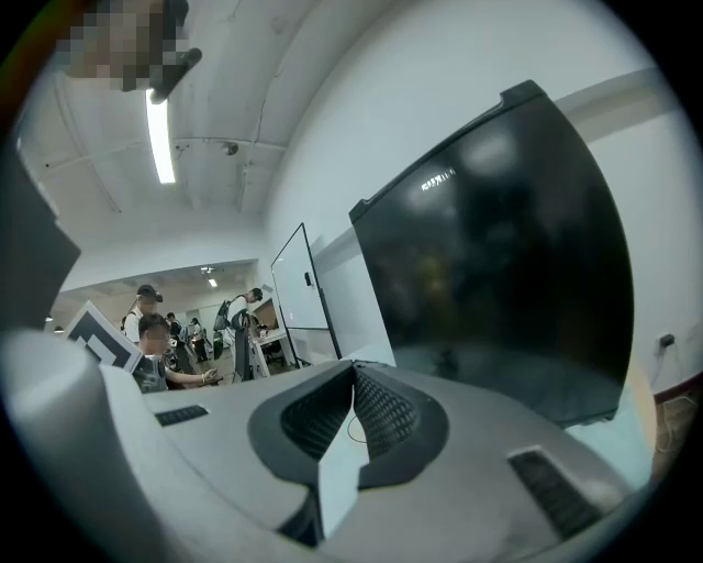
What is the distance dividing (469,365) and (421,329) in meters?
0.096

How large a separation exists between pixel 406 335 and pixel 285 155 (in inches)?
94.30

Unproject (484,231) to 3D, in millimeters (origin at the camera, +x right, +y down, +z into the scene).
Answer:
(161, -59, 167)

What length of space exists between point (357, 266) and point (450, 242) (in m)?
1.110

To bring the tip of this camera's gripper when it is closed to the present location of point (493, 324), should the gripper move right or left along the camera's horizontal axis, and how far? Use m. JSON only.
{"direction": "right", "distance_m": 0.190}

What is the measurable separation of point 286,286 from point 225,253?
1.639 m

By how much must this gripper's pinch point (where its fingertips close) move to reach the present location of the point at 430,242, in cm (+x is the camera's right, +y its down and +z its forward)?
(12.0, -10.8, 12.0)

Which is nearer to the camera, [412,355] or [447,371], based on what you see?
[447,371]

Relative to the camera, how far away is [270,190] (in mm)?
2271

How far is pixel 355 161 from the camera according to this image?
935 mm

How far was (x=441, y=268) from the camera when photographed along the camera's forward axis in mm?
222

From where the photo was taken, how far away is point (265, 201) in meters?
2.545

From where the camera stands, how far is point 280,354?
3083 millimetres

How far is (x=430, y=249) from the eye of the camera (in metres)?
0.229

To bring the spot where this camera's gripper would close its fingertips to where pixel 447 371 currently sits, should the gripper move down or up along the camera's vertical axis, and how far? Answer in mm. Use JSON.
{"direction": "down", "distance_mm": 99}

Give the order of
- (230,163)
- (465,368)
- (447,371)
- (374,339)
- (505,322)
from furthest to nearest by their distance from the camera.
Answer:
(230,163), (374,339), (447,371), (465,368), (505,322)

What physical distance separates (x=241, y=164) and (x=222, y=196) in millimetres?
885

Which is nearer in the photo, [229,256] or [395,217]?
[395,217]

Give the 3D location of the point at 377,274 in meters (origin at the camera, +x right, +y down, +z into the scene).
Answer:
(0.048, -0.011, 0.326)

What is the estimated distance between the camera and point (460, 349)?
0.701ft

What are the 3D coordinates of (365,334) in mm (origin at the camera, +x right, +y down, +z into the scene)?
(106, 471, 1385)

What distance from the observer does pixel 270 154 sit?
171.0cm

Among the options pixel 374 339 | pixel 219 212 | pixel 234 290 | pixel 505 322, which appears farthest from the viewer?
pixel 234 290

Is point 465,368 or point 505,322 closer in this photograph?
point 505,322

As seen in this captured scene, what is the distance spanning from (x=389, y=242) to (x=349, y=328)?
135.7cm

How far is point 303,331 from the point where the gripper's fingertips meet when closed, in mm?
2562

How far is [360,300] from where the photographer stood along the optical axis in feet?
4.420
